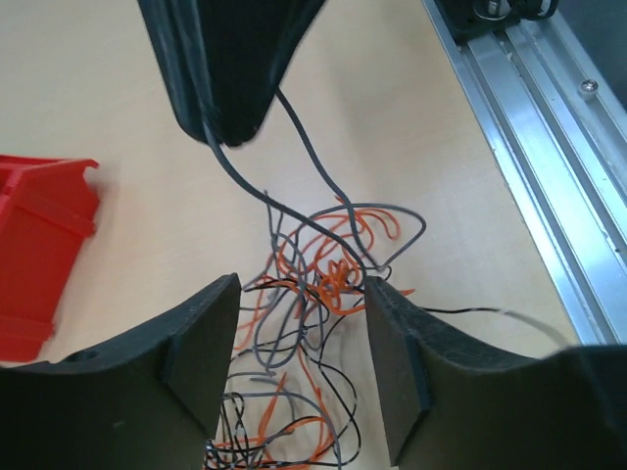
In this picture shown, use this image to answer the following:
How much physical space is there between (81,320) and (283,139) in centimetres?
22.2

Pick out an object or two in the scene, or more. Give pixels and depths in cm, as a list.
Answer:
- aluminium rail (529, 147): 26.1 cm

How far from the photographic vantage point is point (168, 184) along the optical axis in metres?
0.337

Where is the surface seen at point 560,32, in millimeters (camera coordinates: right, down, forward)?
(184, -156, 285)

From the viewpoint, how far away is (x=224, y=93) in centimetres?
8.4

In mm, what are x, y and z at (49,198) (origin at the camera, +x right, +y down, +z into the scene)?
(-208, -33, 296)

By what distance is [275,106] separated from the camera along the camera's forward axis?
337 millimetres

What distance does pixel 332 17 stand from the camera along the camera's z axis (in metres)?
0.356

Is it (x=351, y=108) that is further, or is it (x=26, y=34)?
(x=26, y=34)

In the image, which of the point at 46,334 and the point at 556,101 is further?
the point at 46,334

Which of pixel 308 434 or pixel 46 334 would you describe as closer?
pixel 308 434

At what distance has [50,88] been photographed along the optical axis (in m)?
0.430

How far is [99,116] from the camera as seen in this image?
0.392m

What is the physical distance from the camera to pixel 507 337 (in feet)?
0.745

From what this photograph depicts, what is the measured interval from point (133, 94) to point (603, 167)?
41.4cm

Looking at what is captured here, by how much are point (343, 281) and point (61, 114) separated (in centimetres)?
36.9

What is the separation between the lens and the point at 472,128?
28.0cm

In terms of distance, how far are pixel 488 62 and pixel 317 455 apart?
0.306 m
